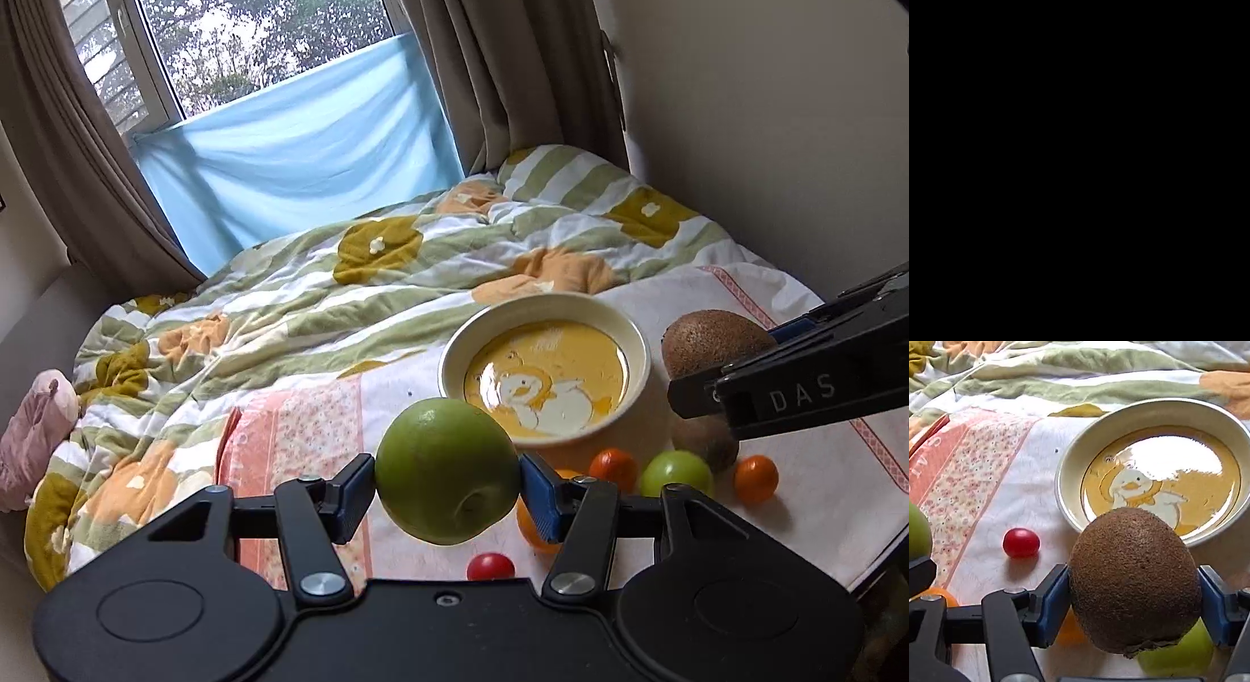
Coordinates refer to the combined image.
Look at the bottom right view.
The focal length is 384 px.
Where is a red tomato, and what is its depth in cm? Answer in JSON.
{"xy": [1021, 543], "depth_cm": 35.1}
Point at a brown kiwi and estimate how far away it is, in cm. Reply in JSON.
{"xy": [1135, 583], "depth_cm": 11.4}
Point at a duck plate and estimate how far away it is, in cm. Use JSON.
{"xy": [1248, 455], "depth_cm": 36.2}
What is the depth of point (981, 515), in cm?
41.2
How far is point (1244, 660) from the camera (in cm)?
6.5
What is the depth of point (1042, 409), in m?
0.861
